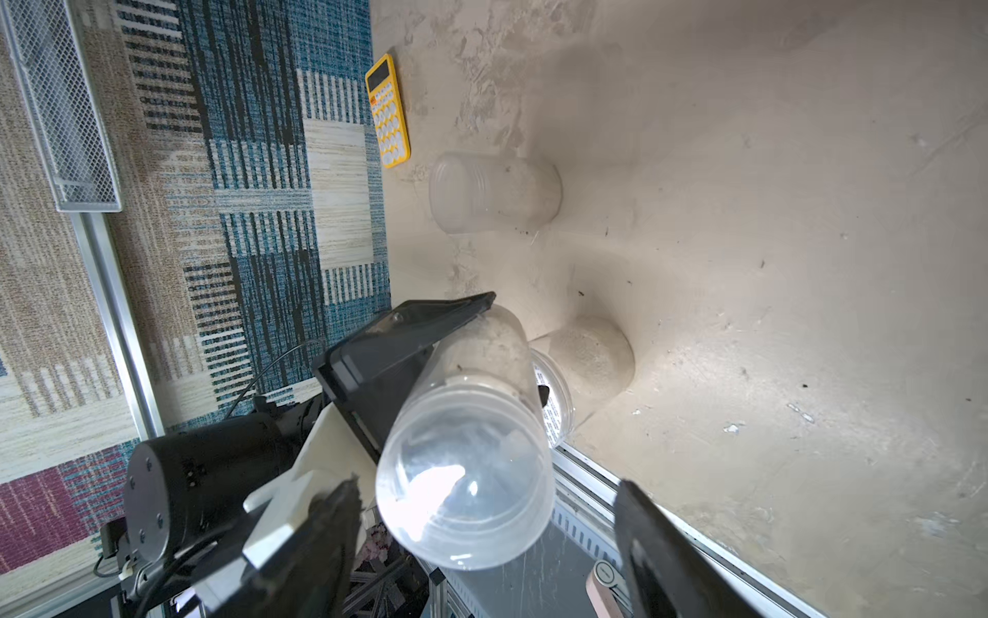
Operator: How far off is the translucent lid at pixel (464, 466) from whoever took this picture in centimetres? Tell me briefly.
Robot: 10.6cm from the camera.
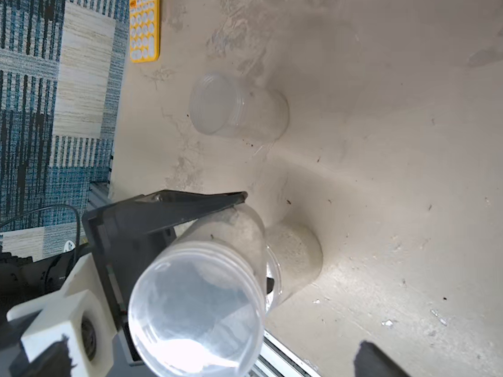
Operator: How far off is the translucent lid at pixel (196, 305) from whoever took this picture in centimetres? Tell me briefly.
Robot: 11.6cm from the camera.
